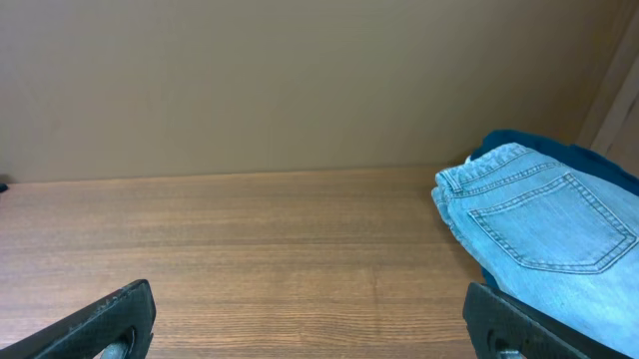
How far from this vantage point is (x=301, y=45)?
50.2 cm

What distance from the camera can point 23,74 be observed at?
0.53m

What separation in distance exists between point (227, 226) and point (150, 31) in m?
0.32

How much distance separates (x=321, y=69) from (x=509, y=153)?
0.31 m

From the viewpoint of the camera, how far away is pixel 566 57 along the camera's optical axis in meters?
0.52

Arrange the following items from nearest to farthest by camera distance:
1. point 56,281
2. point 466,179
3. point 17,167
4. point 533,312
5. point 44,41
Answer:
point 533,312 < point 56,281 < point 466,179 < point 44,41 < point 17,167

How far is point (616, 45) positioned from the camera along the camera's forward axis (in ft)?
1.66

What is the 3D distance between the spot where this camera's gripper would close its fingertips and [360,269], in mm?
295

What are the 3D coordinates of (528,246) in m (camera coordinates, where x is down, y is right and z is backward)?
(0.076, 0.235, -0.355)

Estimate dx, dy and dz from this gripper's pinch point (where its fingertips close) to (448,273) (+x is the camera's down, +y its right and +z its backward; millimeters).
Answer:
(73, 149, -269)

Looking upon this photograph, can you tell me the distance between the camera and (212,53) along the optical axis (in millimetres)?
508

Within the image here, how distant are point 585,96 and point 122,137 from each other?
818 mm

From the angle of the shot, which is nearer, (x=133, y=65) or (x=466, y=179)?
(x=466, y=179)

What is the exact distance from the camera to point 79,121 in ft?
1.86

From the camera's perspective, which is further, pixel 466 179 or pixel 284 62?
pixel 284 62

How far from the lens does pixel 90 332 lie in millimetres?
67

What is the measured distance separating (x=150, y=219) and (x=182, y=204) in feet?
0.18

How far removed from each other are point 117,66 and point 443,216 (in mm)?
555

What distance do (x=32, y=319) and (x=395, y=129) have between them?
1.815ft

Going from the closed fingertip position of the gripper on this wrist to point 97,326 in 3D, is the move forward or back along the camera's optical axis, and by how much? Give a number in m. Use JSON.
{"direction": "back", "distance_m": 0.025}

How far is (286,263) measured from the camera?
1.283 ft

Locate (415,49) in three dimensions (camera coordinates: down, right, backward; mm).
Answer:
(-203, 156, -507)

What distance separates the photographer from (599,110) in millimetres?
560

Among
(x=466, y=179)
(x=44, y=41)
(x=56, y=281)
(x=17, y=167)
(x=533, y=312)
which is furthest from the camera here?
(x=17, y=167)

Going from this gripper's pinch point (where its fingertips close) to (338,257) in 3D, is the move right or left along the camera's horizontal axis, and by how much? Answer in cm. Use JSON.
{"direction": "right", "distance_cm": 2.8}

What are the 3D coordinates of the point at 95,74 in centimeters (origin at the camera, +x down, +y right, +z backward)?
(-17.1, -36.2, -52.5)

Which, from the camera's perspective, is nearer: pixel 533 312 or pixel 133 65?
pixel 533 312
